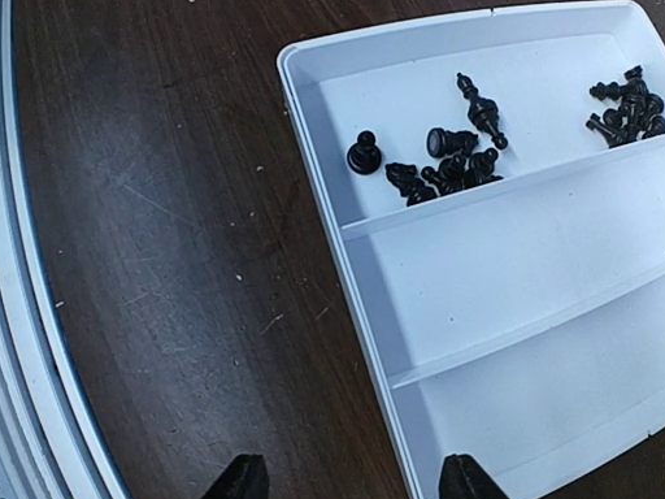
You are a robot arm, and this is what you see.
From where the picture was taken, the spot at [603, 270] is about 0.24 m away.
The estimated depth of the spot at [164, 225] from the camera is 0.25 m.
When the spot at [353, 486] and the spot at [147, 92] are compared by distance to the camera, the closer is the spot at [353, 486].
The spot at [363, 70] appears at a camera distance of 0.26 m.
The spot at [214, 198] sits 0.25 m from the camera.
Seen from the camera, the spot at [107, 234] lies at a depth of 0.25 m.
